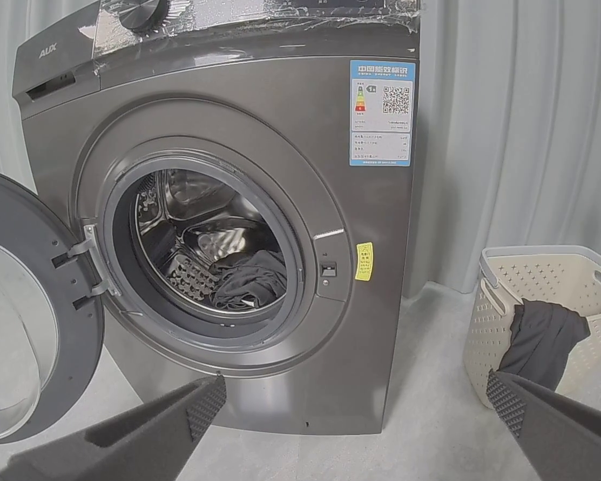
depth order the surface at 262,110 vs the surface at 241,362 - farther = the surface at 241,362
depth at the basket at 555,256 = 22.1in
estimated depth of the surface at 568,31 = 20.1in
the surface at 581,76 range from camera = 21.5in
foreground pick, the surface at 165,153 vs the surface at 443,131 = the surface at 165,153
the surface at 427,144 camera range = 28.2in
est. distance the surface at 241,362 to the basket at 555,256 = 32.1in
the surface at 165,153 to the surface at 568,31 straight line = 47.1in
